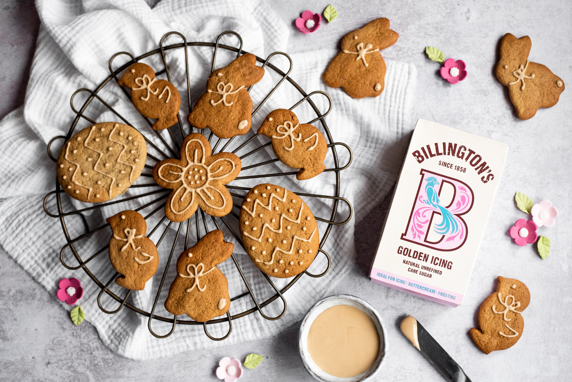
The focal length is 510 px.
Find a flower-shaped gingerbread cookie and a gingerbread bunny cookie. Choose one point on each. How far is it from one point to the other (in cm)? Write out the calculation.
Flower-shaped gingerbread cookie: pixel (197, 179), depth ≈ 48.2 cm
Gingerbread bunny cookie: pixel (201, 279), depth ≈ 49.2 cm
Offset across the image ≈ 9.7 cm
Depth offset = 49.2 − 48.2 = 1.0 cm
Total distance = √(offset across the image² + depth offset²) = √(9.7² + 1.0²) = 9.8 cm
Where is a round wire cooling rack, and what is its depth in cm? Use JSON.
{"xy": [164, 193], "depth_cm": 53.7}
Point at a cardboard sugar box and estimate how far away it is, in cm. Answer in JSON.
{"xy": [438, 212], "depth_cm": 50.0}
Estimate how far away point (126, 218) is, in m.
0.490
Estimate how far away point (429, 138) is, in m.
0.503
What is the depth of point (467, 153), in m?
0.501
